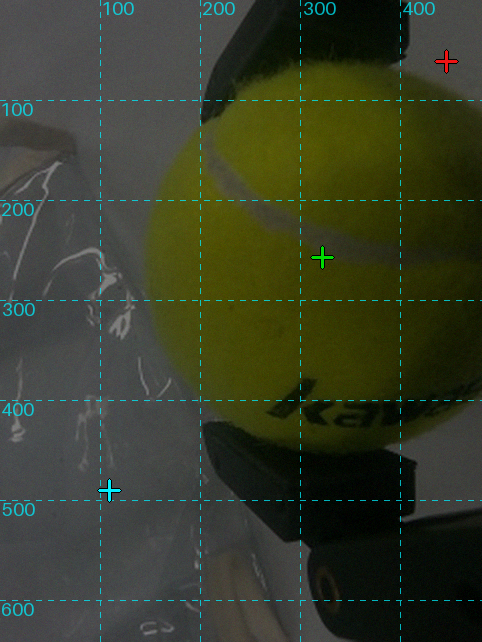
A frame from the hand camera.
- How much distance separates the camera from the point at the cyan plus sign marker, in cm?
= 19.9
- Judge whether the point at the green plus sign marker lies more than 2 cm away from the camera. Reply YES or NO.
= YES
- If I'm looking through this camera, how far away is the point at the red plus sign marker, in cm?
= 16.5
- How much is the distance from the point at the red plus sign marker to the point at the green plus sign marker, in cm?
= 15.8
